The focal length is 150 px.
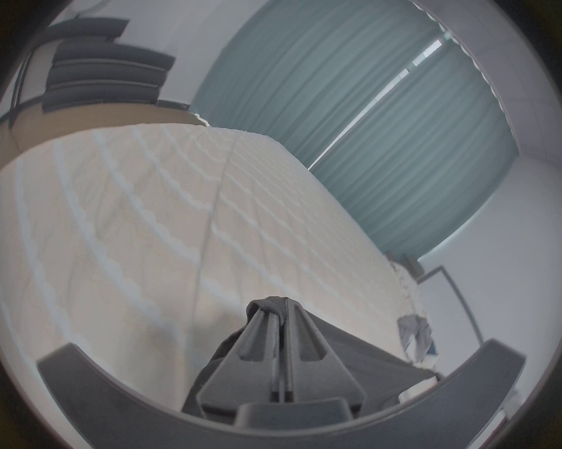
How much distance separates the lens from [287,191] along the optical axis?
53.0cm

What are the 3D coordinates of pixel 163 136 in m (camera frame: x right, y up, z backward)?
(-0.251, 0.190, -0.249)

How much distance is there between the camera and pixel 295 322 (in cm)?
7.1

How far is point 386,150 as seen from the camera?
116.6 cm

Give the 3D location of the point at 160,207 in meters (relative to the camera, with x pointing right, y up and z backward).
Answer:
(-0.169, 0.024, -0.181)

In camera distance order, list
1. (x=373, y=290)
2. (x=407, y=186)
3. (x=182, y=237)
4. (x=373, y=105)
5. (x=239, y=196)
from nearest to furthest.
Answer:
1. (x=182, y=237)
2. (x=239, y=196)
3. (x=373, y=290)
4. (x=373, y=105)
5. (x=407, y=186)

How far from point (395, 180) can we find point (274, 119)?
53.09 inches

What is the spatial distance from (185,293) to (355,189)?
61.83 inches

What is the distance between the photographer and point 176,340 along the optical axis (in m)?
0.10

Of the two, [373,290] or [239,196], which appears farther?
[373,290]

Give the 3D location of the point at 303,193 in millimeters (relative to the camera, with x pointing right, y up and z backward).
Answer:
(105, 134, -654)

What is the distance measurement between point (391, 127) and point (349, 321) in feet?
5.33

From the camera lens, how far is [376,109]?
1035 millimetres

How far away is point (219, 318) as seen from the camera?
150 mm

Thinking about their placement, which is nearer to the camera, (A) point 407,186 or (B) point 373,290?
(B) point 373,290

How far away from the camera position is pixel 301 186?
2.359 feet

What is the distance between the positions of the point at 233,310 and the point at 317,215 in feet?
1.60

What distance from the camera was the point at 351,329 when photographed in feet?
0.96

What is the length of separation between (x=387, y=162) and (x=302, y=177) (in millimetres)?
1018

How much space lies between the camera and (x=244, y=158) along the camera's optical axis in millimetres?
477

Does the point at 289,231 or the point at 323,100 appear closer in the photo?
the point at 289,231

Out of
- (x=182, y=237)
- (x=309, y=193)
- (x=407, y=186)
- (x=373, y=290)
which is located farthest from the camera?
(x=407, y=186)

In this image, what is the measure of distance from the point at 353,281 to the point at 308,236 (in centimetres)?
21.8
